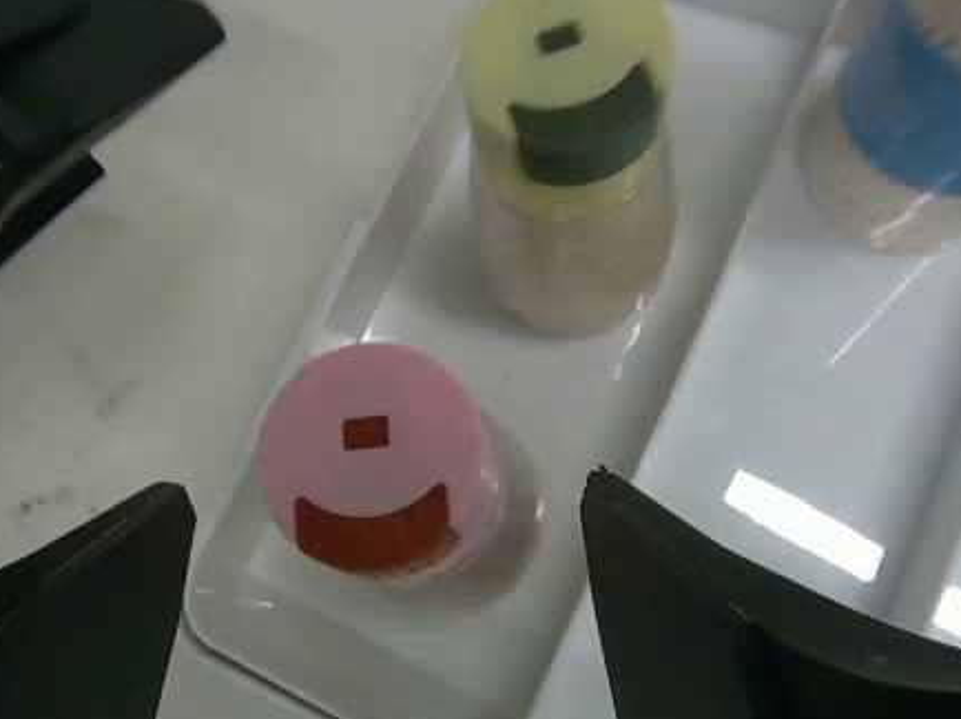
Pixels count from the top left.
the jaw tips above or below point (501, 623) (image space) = above
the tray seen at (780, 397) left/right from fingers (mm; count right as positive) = 117
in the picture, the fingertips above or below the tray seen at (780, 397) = below
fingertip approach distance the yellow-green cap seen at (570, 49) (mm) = 95
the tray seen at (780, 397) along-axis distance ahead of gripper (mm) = 86
